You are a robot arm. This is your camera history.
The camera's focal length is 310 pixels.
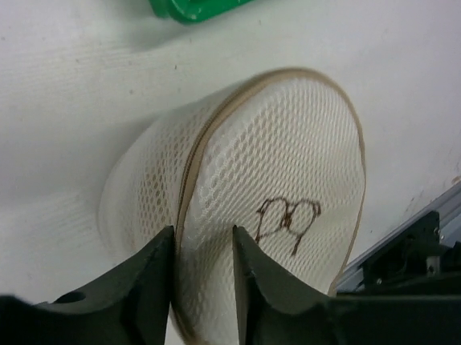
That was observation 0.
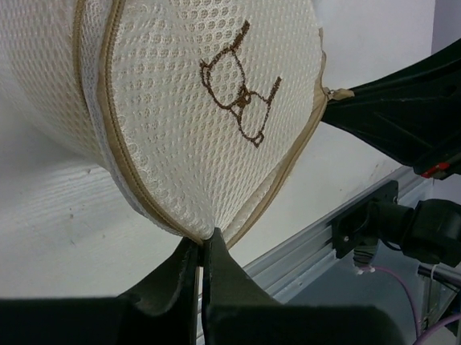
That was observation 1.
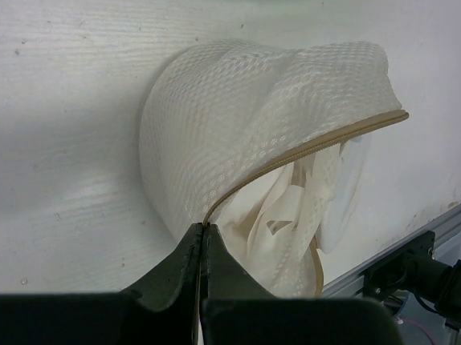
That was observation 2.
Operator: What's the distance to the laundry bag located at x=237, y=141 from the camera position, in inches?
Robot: around 5.6 inches
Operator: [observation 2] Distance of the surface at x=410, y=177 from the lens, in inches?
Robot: around 19.1 inches
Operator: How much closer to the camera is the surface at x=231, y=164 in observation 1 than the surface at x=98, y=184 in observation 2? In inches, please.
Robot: 2.9 inches
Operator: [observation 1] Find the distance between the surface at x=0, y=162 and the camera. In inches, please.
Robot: around 7.8 inches
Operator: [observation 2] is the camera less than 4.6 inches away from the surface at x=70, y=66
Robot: no
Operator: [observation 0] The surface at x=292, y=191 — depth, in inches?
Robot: around 6.8 inches
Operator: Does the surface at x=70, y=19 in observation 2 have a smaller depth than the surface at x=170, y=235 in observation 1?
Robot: yes
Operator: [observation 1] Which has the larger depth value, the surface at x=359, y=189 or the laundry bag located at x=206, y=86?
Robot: the surface at x=359, y=189
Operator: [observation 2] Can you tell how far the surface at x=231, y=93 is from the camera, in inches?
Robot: around 6.0 inches
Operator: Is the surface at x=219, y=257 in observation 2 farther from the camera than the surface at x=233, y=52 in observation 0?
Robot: no
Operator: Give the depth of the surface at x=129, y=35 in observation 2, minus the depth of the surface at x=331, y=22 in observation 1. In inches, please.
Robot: -7.2 inches
